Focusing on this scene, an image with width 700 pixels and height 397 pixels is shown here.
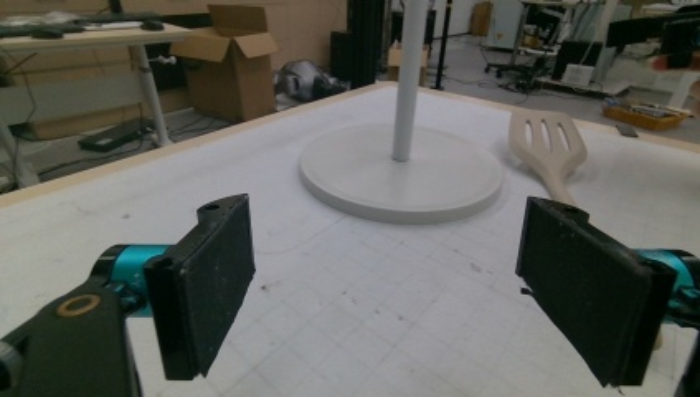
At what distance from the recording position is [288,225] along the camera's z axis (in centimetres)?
29.4

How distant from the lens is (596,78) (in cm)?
290.8

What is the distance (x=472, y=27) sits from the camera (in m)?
4.881

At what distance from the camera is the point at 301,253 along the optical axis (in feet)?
0.863

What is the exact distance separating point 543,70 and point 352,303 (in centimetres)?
367.2

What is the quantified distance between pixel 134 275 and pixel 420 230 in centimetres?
24.6

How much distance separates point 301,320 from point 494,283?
5.10 inches

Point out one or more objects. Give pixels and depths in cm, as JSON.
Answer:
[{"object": "spatula", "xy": [548, 146], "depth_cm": 38.2}]

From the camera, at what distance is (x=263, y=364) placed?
0.188m

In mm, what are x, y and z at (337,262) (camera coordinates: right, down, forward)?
(-9, 46, 257)

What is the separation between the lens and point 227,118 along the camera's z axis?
2.295 metres

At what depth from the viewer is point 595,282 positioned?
7.3 cm

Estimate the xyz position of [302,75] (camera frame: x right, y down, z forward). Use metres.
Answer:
(-0.324, -0.842, 2.453)

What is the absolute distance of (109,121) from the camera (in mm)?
2142

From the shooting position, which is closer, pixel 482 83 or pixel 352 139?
pixel 352 139

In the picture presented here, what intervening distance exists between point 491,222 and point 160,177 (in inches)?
12.49

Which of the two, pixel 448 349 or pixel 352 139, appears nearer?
pixel 448 349

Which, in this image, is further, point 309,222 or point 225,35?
point 225,35
